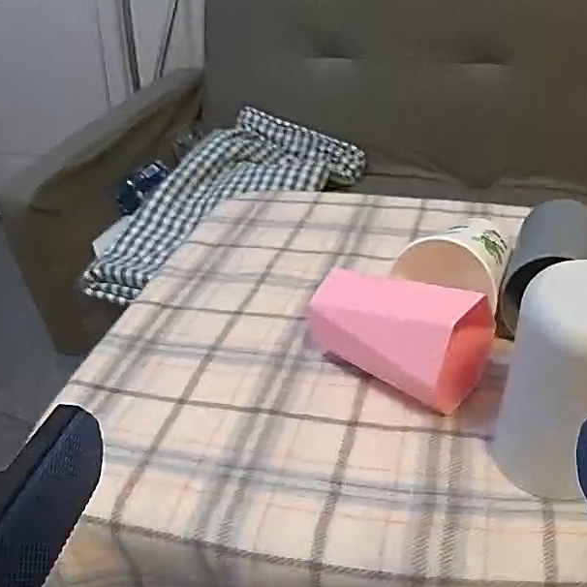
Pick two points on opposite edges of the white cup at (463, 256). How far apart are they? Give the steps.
Physical span ≈ 5.6 cm
Opposite edges: (415, 239), (502, 270)
Span in pixels = √((502 − 415)² + (270 − 239)²) = 92 px
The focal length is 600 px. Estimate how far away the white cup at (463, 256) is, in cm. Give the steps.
Depth = focal length × physical span ÷ span in pixels = 600 × 5.6 ÷ 92 = 36.5 cm
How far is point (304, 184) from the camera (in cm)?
96.8
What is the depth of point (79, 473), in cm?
9.4
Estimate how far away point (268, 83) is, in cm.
115.5
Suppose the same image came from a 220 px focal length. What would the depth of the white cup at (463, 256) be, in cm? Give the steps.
Depth = focal length × physical span ÷ span in pixels = 220 × 5.6 ÷ 92 = 13.4 cm
